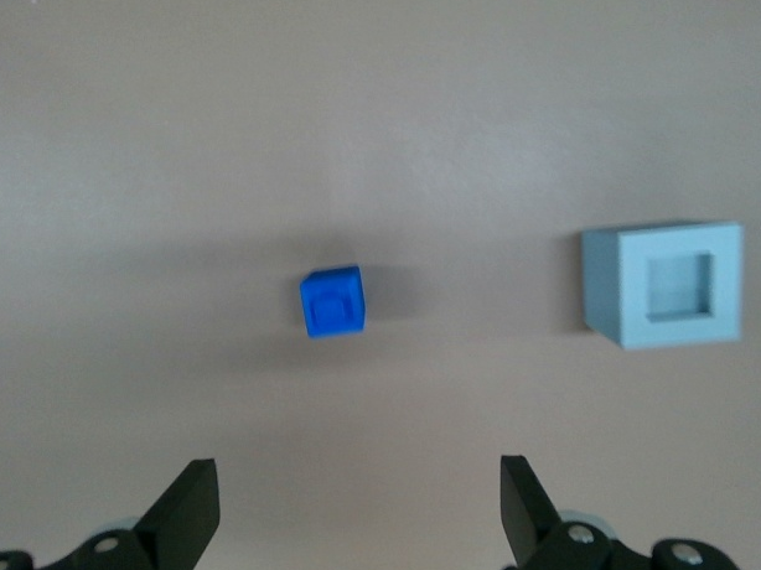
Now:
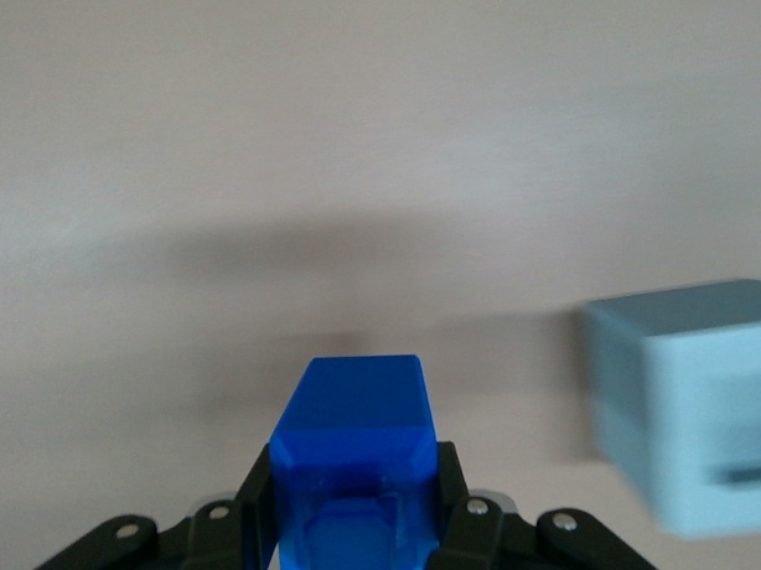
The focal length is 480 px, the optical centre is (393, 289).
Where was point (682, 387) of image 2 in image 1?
[634, 264]
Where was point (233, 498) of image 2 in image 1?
on the gripper
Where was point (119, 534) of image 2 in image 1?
on the gripper
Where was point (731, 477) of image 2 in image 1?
[659, 318]
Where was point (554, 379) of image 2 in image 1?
[558, 279]
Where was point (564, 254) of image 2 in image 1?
[568, 198]
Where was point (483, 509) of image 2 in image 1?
on the gripper
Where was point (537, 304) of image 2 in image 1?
[550, 229]
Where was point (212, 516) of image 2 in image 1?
on the gripper
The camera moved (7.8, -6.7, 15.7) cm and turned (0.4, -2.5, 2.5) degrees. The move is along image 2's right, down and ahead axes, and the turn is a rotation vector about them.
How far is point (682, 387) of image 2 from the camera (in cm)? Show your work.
In image 1: (634, 264)
Lens distortion: small
Without the rotation = (634, 264) rotated by (-0.4, 2.5, -2.5) degrees = (659, 256)
Disparity in y = 256 − 387 = -131 px
Pixels from centre = 256 − 289 = -33 px
Depth = (focal length × move down − pixels from centre × move ahead) / disparity = (480 × (-6.7) − (-33) × 15.7) / (-131) = (-3216 − (-518.1)) / (-131) = -2697.9 / (-131) = 20.6 cm
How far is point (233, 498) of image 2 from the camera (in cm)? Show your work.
In image 1: it moves with the camera, so can't triangulate
Depth ≈ 11.5 cm
